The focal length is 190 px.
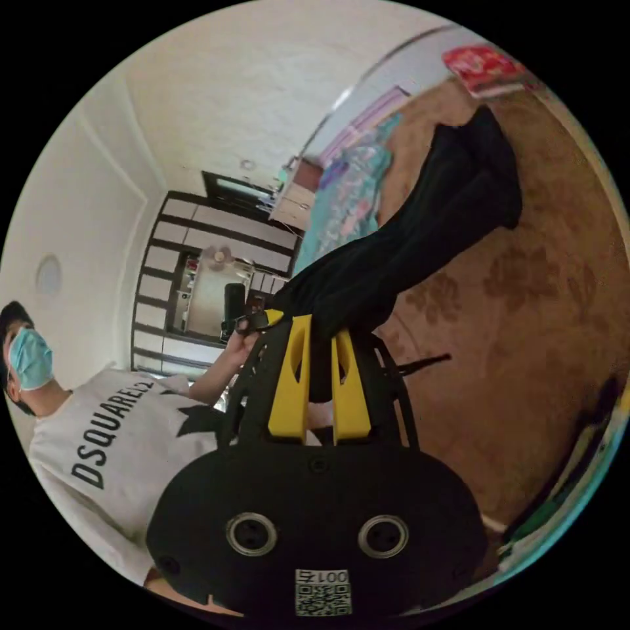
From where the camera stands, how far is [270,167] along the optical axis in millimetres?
2086

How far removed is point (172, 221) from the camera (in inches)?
120.46

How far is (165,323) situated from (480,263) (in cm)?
507.9

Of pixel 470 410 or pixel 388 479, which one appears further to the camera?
pixel 470 410

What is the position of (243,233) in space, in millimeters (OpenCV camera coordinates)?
(-1707, -2016, 3763)

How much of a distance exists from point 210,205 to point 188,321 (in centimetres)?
281.2

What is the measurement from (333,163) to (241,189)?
2.284m

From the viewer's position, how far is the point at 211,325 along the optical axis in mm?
4172

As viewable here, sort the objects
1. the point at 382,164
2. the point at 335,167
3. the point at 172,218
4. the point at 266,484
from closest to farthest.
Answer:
the point at 266,484 < the point at 382,164 < the point at 335,167 < the point at 172,218

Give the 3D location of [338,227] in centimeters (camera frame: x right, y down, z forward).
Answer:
(14.6, -66.1, 118.9)

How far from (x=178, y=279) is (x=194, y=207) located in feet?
5.535

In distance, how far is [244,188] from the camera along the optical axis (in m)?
2.808

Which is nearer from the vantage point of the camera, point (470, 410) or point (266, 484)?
point (266, 484)

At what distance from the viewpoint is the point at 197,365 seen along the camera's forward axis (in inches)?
155.53

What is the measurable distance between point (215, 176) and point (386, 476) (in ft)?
13.190

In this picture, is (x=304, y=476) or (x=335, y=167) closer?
(x=304, y=476)

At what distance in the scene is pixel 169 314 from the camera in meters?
3.526

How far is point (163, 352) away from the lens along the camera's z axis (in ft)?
11.639

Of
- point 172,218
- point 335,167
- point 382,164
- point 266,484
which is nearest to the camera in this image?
point 266,484

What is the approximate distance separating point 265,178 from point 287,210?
0.718 meters

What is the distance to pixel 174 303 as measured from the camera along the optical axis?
11.765ft

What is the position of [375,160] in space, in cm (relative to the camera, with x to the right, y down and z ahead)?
(37.2, -103.9, 88.6)

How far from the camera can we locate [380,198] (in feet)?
2.711
